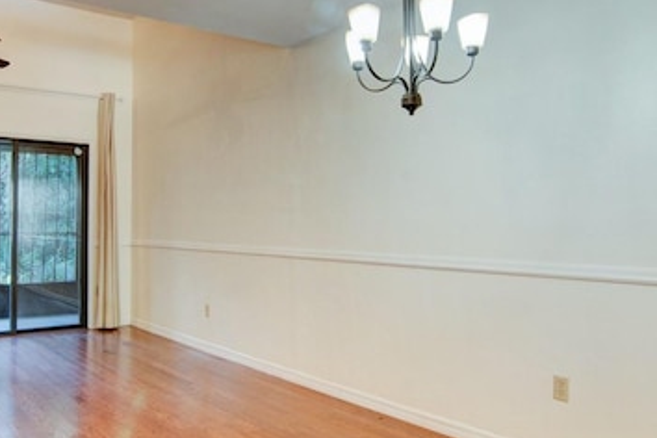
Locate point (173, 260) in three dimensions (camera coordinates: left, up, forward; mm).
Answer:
(1602, -428, 5964)

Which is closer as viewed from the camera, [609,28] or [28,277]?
[609,28]

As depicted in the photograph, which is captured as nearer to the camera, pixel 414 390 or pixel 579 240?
pixel 579 240

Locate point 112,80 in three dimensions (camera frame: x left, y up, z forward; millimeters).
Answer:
(2471, 1576, 6520)

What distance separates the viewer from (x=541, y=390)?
3123 millimetres

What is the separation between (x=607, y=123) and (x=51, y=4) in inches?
222

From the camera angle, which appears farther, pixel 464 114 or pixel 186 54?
pixel 186 54

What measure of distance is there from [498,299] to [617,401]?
698 millimetres

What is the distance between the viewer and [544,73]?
312 cm

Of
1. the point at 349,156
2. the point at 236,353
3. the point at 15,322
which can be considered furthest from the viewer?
the point at 15,322

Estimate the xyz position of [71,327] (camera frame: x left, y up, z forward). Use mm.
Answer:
(2860, -1207, 6320)

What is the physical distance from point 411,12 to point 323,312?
2.43m

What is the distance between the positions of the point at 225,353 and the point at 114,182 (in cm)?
248

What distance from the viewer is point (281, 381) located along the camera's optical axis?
14.8 feet

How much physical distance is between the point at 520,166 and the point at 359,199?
112 cm

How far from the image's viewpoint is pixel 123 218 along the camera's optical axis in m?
6.63

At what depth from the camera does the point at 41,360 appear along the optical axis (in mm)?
4858

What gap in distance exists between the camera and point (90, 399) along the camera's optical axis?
12.7 ft

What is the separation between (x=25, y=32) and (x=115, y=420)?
442 centimetres

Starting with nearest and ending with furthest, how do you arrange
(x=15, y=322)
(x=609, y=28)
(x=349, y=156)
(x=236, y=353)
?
(x=609, y=28)
(x=349, y=156)
(x=236, y=353)
(x=15, y=322)

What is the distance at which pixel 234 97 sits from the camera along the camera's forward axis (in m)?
5.10

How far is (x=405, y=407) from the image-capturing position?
3719 mm

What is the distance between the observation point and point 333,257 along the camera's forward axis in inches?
164
